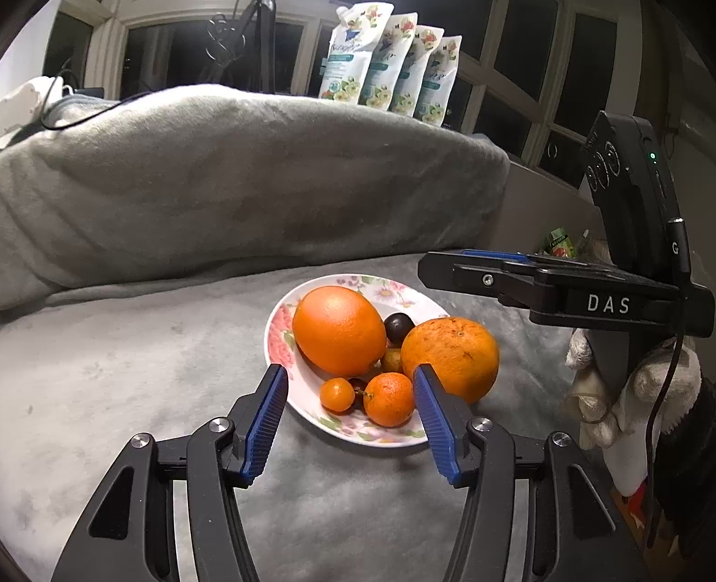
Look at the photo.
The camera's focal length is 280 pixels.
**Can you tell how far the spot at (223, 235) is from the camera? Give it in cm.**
25.6cm.

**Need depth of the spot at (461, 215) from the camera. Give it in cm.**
42.2cm.

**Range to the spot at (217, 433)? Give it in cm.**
6.9cm.

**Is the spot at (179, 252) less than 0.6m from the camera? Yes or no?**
Yes.

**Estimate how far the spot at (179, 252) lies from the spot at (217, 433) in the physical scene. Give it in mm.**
236mm.

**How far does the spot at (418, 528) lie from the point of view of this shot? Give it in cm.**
13.2cm.

